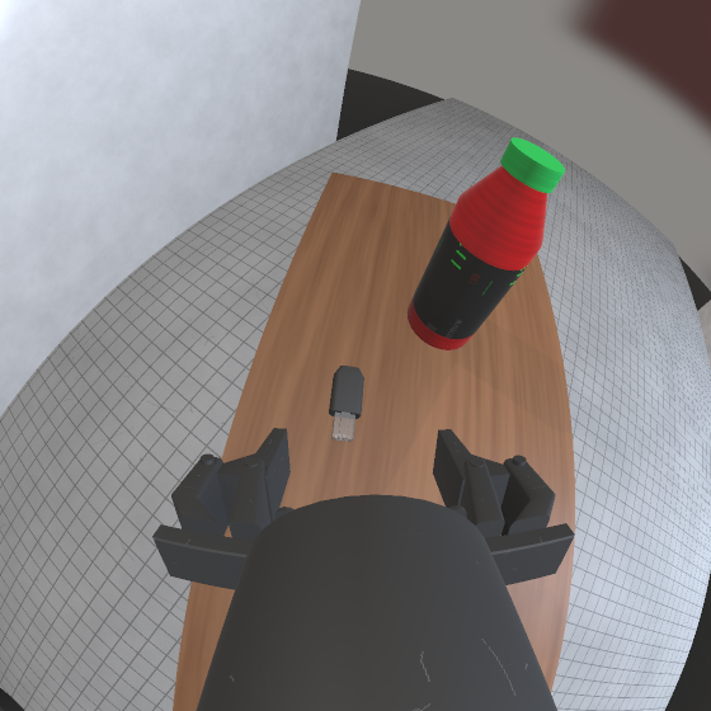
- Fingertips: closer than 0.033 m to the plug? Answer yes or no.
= no
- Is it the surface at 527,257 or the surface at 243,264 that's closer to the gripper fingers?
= surface at 527,257
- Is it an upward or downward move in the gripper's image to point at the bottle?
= up
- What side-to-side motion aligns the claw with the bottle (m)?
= 0.061 right
